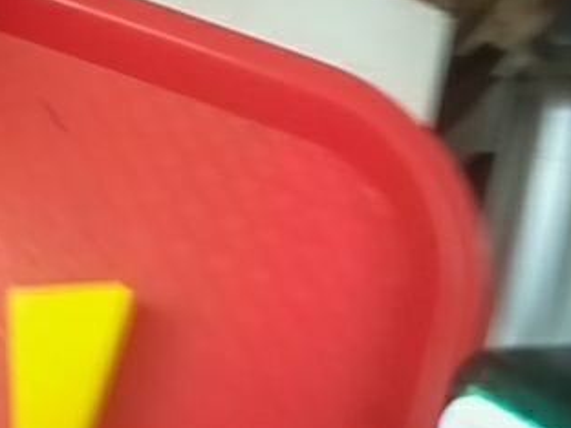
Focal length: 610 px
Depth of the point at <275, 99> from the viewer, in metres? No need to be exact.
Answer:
Roughly 0.17 m
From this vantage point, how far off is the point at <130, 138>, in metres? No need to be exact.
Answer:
Roughly 0.17 m
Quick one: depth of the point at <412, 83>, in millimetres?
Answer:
Roughly 200 mm
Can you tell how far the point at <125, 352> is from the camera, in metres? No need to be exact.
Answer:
Roughly 0.16 m
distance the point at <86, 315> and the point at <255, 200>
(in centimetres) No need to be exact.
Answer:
Roughly 6 cm
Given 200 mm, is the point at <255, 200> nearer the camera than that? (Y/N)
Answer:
Y
